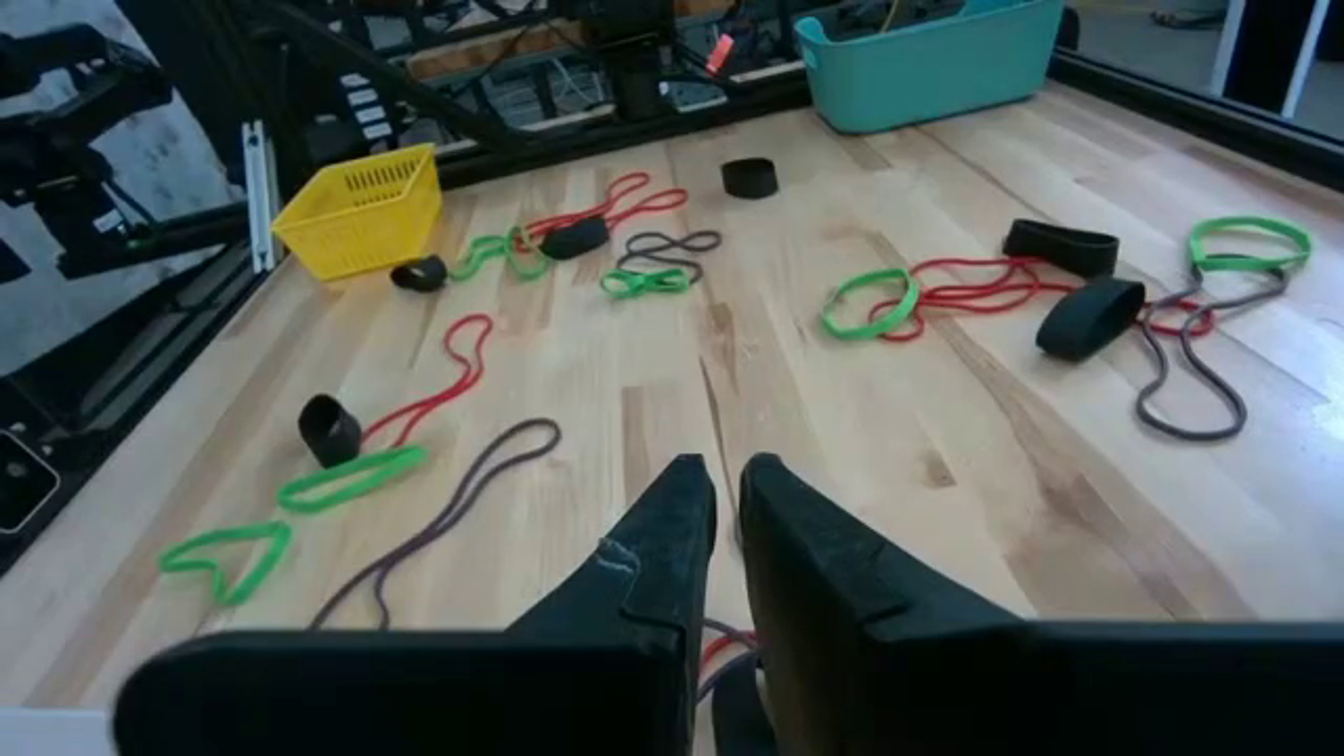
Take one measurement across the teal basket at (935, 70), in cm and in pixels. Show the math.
Physical span ≈ 19.1 cm
Edge pixels: (809, 77), (1050, 52)
Apparent span = √((1050 - 809)² + (77 - 52)²) = 242 px
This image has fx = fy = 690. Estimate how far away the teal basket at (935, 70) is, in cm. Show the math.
Distance from the camera = focal length · physical span / apparent span = 690 · 19.1 / 242 = 54.5 cm
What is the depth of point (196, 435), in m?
0.412
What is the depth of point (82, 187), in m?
0.535
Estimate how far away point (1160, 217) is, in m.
0.386
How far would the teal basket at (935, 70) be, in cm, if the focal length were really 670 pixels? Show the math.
Distance from the camera = focal length · physical span / apparent span = 670 · 19.1 / 242 = 52.9 cm
